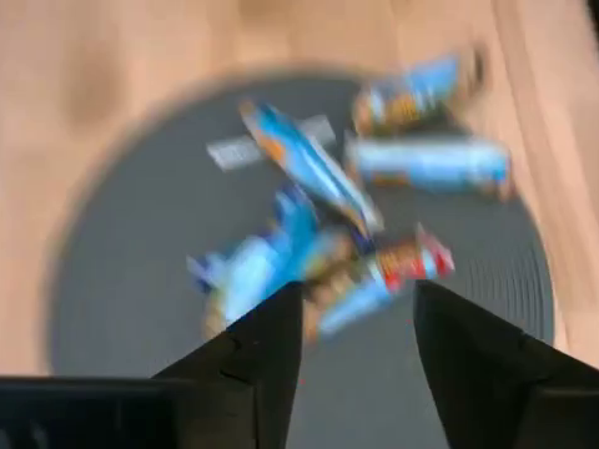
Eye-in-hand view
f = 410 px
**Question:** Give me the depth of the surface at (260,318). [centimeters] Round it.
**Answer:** around 8 cm

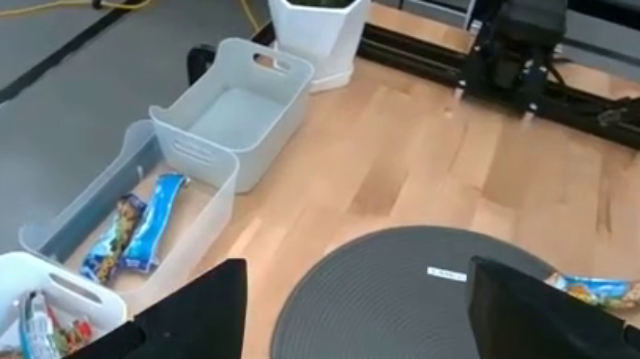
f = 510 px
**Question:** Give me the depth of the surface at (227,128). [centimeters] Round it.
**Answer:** around 67 cm

